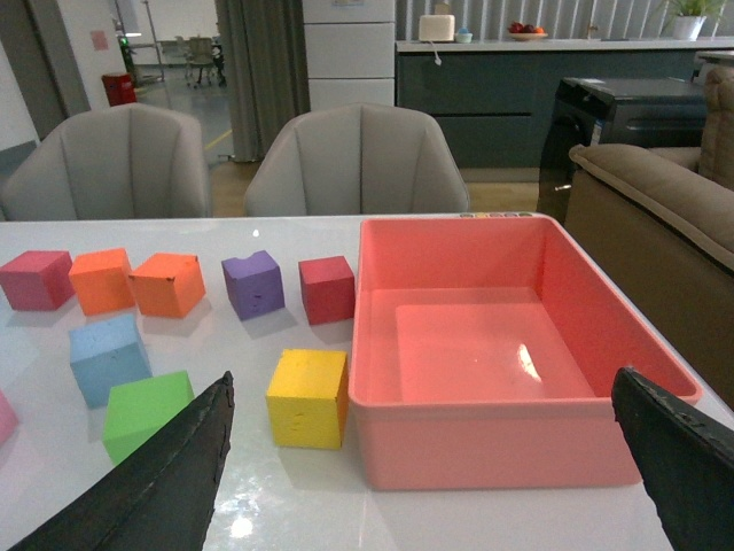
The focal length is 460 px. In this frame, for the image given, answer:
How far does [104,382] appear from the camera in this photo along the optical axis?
445mm

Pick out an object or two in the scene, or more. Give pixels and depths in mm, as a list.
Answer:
- mid-table blue block [109,356]: 435 mm

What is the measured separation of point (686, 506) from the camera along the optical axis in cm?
7.9

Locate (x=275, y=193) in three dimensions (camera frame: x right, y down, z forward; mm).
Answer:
(-203, -194, 1008)

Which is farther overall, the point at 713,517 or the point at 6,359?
the point at 6,359

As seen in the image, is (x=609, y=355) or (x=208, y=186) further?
(x=208, y=186)

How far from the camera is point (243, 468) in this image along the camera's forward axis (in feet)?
1.29

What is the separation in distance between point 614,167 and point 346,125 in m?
0.93

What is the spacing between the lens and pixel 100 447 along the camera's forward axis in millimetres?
415

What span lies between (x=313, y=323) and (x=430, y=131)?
24.94 inches

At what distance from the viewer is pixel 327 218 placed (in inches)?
34.30

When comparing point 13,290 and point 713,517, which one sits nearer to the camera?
point 713,517

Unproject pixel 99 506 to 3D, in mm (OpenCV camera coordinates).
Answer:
(-38, 32, 65)

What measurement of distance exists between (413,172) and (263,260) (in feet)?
1.83

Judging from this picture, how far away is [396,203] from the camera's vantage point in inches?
42.18

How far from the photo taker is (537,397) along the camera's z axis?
1.499 ft

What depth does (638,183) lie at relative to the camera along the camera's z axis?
133.2 cm

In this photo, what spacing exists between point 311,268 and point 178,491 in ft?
1.63
